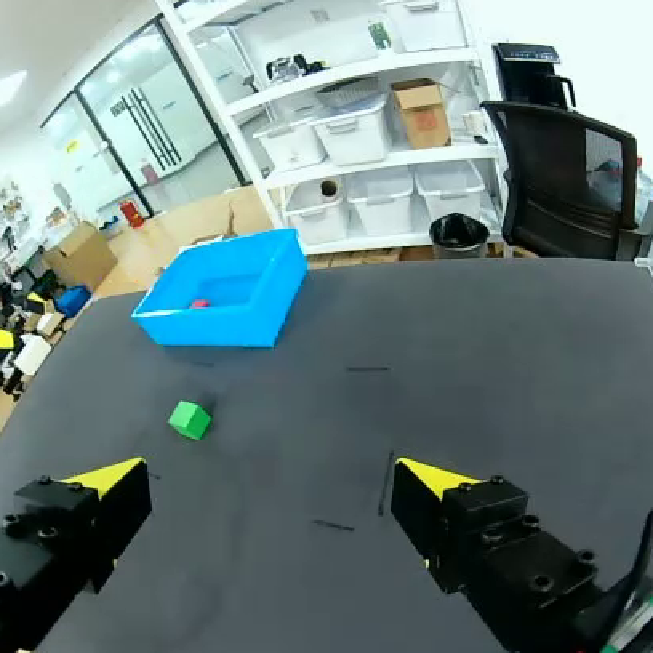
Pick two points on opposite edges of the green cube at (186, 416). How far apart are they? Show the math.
Real span ≈ 4.5 cm
Edge pixels: (173, 408), (207, 430)
Span in the image = √((207 − 173)² + (430 − 408)²) = 40 px
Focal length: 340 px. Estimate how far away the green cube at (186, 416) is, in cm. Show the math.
Depth = focal length × real span ÷ span in the image = 340 × 4.5 ÷ 40 = 38.2 cm
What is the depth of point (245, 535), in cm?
26.7
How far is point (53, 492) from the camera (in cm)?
6.1
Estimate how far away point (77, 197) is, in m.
3.866
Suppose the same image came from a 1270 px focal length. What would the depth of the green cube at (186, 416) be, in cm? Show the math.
Depth = focal length × real span ÷ span in the image = 1270 × 4.5 ÷ 40 = 142.9 cm
